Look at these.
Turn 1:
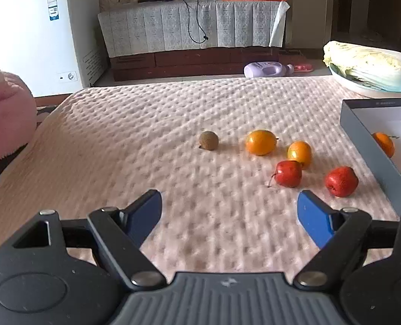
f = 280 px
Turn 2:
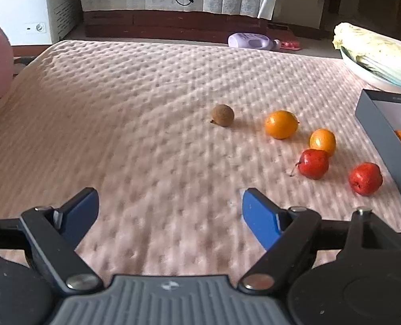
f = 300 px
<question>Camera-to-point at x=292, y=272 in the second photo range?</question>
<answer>0.07 meters</answer>
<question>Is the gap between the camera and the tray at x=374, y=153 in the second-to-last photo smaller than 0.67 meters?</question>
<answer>Yes</answer>
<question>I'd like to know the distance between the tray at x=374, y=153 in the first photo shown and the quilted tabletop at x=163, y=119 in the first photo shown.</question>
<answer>0.32 meters</answer>
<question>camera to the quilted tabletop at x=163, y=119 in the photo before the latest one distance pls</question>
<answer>0.45 meters</answer>
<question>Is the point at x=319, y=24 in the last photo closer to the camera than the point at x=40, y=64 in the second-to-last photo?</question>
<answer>No</answer>
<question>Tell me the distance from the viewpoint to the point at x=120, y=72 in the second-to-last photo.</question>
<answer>1.83 meters</answer>
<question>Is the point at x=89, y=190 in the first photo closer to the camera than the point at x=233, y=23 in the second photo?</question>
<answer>Yes</answer>
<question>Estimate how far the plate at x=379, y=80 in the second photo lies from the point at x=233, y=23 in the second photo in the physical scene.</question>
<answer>1.40 meters</answer>
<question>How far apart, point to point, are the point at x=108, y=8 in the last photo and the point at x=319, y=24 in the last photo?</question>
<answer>1.55 meters</answer>
